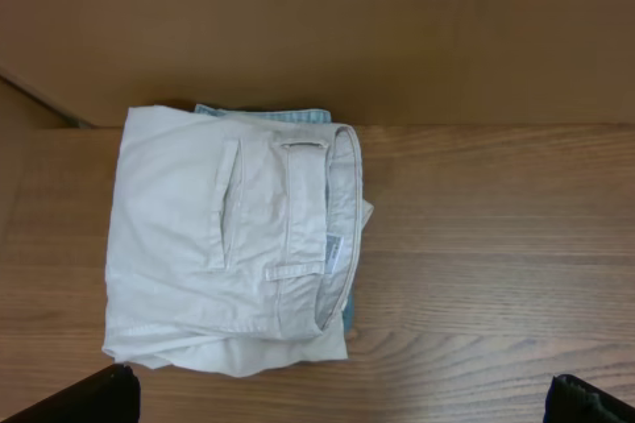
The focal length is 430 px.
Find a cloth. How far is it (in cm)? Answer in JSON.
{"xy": [228, 282], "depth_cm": 39.9}
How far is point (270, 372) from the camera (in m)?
0.466
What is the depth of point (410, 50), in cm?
39.0
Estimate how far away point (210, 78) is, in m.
0.450
